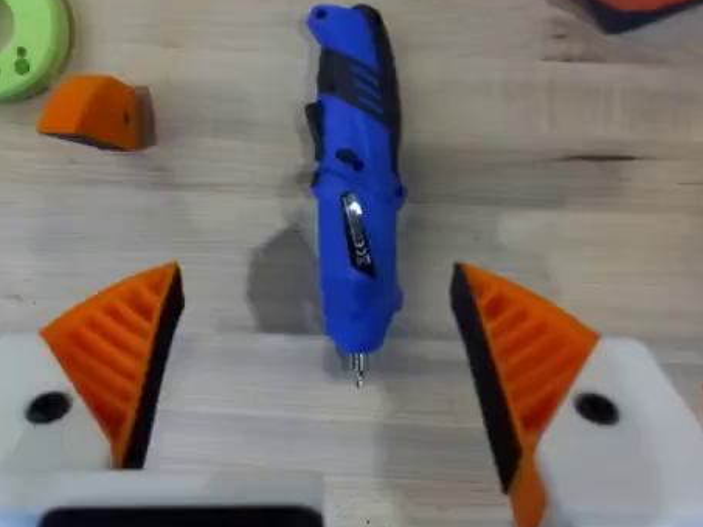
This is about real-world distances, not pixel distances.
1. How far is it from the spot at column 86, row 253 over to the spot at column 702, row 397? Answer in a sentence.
Between the spot at column 86, row 253 and the spot at column 702, row 397, the distance is 41.1 centimetres.
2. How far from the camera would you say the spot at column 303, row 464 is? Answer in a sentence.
The spot at column 303, row 464 sits 38.1 centimetres from the camera.
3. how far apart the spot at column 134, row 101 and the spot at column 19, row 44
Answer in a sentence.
Going straight from the spot at column 134, row 101 to the spot at column 19, row 44 covers 7.4 centimetres.
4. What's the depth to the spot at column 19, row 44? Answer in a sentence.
In this image, the depth of the spot at column 19, row 44 is roughly 32.6 centimetres.
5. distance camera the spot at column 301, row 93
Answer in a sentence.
Measured from the camera, the spot at column 301, row 93 is 35.4 centimetres away.
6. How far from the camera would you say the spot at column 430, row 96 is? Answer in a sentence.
The photo places the spot at column 430, row 96 at a depth of 35.6 centimetres.
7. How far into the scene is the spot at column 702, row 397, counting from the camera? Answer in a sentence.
The spot at column 702, row 397 appears at a camera distance of 38.3 centimetres.
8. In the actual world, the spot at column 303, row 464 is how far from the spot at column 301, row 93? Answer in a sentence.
The Euclidean distance from the spot at column 303, row 464 to the spot at column 301, row 93 measures 24.3 centimetres.
